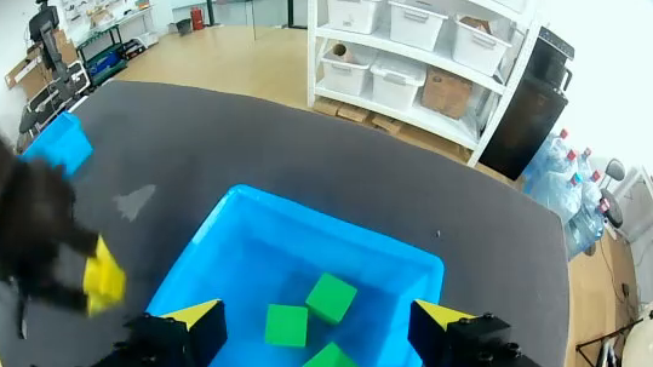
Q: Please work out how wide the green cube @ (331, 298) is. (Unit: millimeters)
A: about 30 millimeters
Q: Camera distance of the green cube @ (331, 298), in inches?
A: about 7.2 inches
